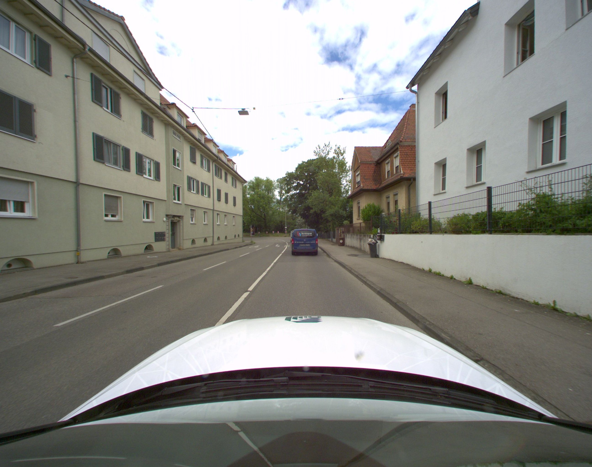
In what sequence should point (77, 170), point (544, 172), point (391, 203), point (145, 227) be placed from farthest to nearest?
point (391, 203) > point (145, 227) > point (77, 170) > point (544, 172)

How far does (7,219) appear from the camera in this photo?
794 centimetres

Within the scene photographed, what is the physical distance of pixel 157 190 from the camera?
53.0 feet

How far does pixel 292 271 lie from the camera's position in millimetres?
8616

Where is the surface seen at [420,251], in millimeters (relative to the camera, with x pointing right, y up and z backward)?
(4557, -712, -8383)

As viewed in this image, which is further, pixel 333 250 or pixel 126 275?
pixel 333 250

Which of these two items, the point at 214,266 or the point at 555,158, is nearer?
the point at 555,158

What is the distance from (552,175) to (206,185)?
26.0 m

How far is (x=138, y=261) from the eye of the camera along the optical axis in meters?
11.1

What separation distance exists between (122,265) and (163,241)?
7.58 m

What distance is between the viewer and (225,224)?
31.1m

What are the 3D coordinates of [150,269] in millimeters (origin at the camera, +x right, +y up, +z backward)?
(-6709, -1669, -9936)

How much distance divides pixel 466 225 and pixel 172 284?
30.1 ft

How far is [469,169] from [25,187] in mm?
16576

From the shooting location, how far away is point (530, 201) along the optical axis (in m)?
4.86

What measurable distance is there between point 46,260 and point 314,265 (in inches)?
445

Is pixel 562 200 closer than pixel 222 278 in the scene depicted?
Yes

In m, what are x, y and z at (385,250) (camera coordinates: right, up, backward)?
(4.56, -0.94, -11.80)

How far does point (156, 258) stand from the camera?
12667mm

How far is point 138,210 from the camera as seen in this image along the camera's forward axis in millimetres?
14397

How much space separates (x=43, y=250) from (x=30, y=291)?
15.4 feet

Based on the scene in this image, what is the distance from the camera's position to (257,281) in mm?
7097

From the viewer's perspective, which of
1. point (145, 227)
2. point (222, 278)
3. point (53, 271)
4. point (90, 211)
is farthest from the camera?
point (145, 227)
